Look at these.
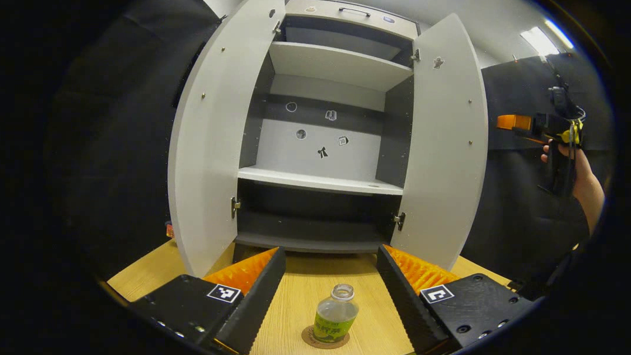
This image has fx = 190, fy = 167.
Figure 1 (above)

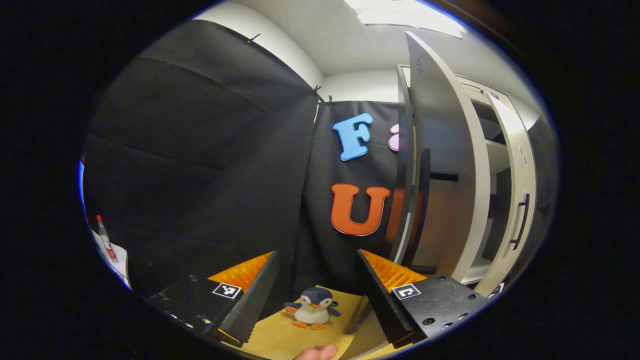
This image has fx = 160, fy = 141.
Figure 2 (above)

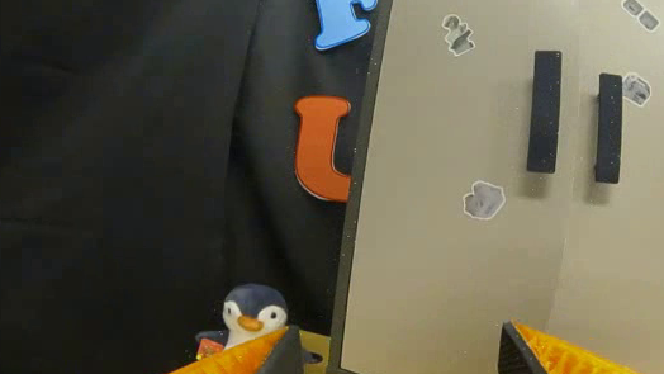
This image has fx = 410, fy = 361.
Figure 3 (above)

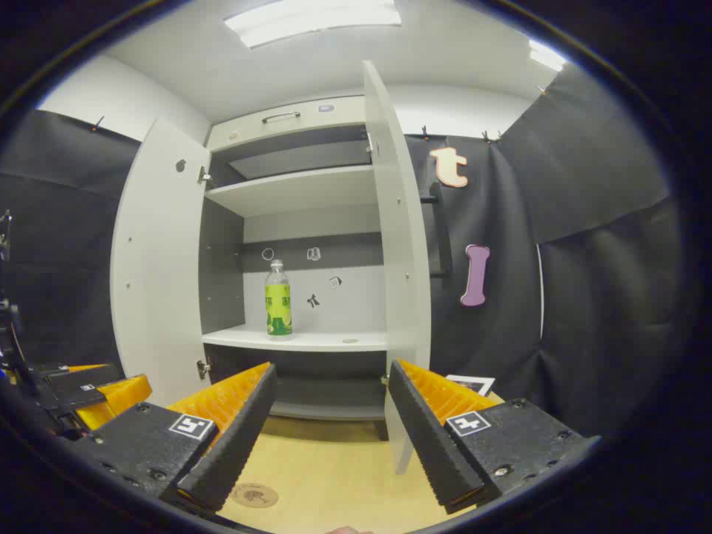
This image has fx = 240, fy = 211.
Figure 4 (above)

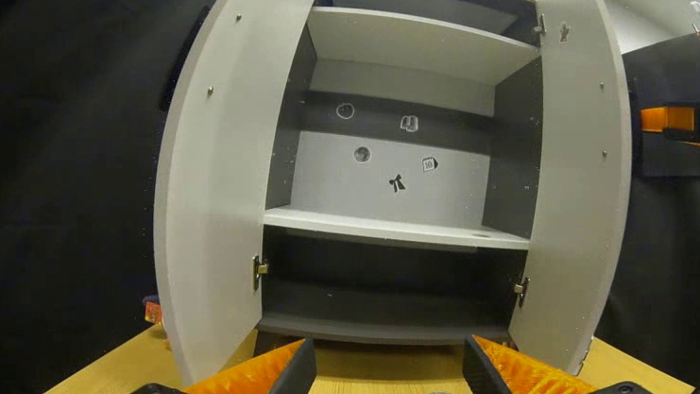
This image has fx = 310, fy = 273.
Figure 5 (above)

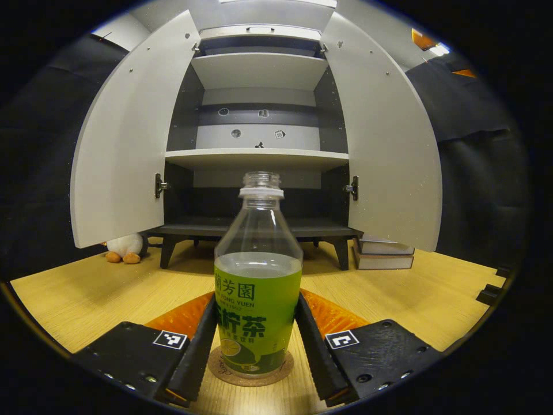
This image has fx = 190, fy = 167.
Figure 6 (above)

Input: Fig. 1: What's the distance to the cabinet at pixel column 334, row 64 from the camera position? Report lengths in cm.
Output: 52 centimeters
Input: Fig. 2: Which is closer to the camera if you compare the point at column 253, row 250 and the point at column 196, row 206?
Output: the point at column 196, row 206
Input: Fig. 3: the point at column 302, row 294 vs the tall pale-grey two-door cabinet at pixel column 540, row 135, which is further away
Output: the point at column 302, row 294
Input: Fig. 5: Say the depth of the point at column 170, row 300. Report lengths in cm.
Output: 19 centimeters
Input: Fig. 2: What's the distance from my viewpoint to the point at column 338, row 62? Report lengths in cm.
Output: 145 centimeters
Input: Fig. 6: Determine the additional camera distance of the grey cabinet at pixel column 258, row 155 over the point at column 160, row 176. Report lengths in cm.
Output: 7 centimeters
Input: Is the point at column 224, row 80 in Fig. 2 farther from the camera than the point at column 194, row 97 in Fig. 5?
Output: yep
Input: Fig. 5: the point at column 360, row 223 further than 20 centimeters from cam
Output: yep
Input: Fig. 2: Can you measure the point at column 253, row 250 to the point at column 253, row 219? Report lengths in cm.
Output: 17 centimeters
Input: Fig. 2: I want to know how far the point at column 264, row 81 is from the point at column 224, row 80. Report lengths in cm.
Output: 23 centimeters
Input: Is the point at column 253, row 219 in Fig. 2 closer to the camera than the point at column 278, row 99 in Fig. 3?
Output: yep
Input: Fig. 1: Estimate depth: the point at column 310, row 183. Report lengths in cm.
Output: 45 centimeters
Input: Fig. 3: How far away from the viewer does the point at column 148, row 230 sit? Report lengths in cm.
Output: 85 centimeters
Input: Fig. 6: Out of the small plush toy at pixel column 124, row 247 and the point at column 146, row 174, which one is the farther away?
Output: the small plush toy at pixel column 124, row 247
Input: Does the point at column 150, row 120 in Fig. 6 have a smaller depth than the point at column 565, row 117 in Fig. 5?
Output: yep
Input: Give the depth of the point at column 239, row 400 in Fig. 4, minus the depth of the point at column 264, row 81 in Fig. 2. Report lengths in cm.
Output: -50 centimeters
